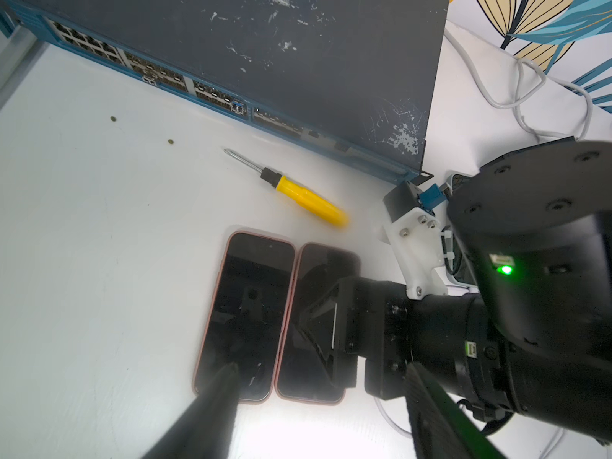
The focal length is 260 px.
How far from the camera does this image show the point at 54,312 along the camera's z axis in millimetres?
238

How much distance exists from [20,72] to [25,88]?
0.063 feet

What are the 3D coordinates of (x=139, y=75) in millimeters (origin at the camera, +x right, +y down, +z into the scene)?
(-182, -158, 291)

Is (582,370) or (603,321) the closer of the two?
(603,321)

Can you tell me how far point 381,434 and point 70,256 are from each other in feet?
1.145

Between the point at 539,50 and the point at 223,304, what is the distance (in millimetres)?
681

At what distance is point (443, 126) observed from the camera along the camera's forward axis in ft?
1.264

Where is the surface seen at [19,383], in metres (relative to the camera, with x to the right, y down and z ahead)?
(-0.232, 0.117, 0.223)

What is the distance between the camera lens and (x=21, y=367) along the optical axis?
226mm

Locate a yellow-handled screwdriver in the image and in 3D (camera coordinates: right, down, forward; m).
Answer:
(307, 199), at (0.003, -0.032, 0.294)

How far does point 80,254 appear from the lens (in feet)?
0.825

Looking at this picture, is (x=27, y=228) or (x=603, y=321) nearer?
(x=603, y=321)

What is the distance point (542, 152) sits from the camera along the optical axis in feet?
0.338

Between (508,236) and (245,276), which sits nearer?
(508,236)

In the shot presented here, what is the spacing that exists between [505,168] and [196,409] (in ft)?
0.475

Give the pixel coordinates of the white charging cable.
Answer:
(388,419)

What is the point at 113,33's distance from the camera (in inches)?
10.20

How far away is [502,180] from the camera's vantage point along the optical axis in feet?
0.343

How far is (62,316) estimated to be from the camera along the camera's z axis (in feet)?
0.783
